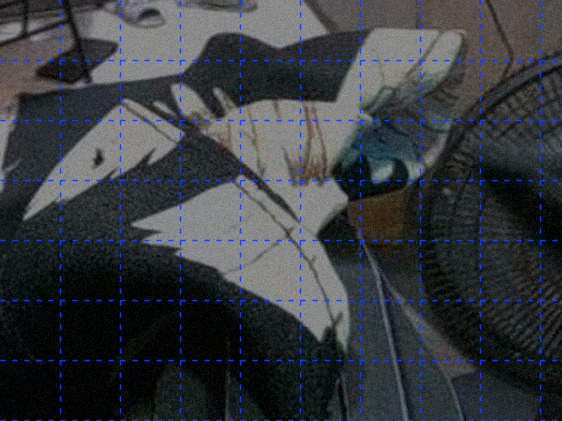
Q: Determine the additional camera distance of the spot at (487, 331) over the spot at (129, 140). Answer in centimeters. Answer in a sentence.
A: Subtracting the depth of the spot at (129, 140) from that of the spot at (487, 331) gives 61.9 centimeters.
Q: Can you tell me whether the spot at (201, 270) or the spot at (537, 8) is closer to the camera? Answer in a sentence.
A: The nearer to the camera, of the spot at (201, 270) and the spot at (537, 8), is the spot at (201, 270).
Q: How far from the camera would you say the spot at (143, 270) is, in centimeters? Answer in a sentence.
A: In this image, the depth of the spot at (143, 270) is roughly 6.9 centimeters.
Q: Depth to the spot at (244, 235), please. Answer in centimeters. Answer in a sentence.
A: In this image, the depth of the spot at (244, 235) is roughly 7.1 centimeters.
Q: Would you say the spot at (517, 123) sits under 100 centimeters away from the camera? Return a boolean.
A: True
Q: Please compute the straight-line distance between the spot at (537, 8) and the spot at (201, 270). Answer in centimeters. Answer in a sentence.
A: The real-world distance between the spot at (537, 8) and the spot at (201, 270) is approximately 104.7 centimeters.
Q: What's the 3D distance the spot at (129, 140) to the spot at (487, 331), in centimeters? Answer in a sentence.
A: The direct distance between the spot at (129, 140) and the spot at (487, 331) works out to 66.0 centimeters.
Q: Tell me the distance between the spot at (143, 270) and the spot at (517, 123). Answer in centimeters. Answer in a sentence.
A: The spot at (143, 270) and the spot at (517, 123) are 61.7 centimeters apart.
